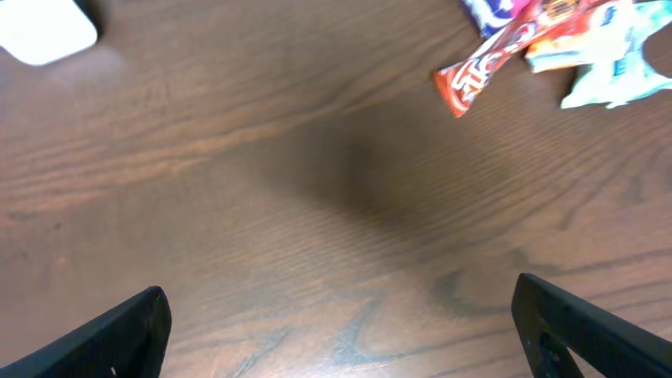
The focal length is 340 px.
end effector tip to the packet seen at (616,82) distance - 35.8 centimeters
